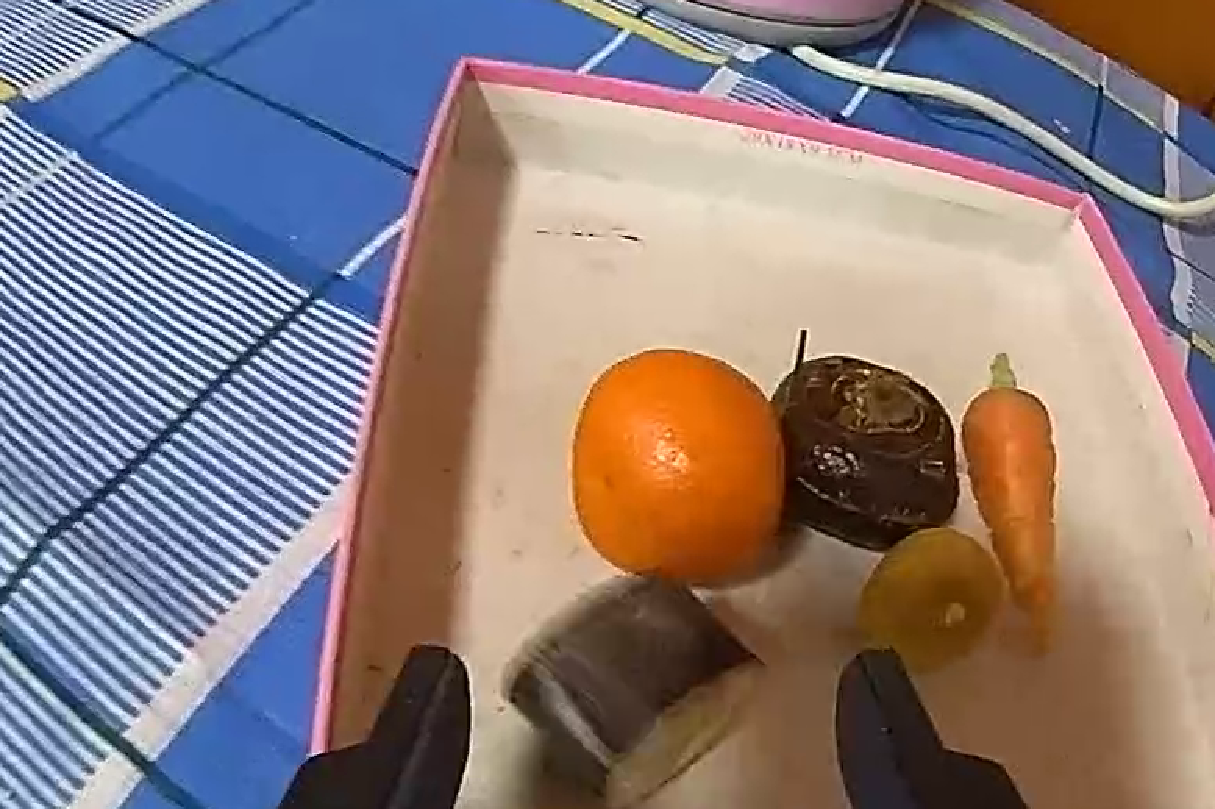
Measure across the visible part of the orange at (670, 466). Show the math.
Real size ≈ 3.6 cm
Endpoints: (572, 466), (783, 466)
Size in the image = 783 − 572 = 211 px
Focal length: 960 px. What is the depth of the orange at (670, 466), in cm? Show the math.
Distance from the camera = focal length × real size / size in the image = 960 × 3.6 / 211 = 16.4 cm
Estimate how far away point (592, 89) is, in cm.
23.4
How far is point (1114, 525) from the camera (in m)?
0.22
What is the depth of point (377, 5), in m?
0.29
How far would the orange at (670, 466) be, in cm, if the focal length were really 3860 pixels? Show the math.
Distance from the camera = focal length × real size / size in the image = 3860 × 3.6 / 211 = 65.9 cm
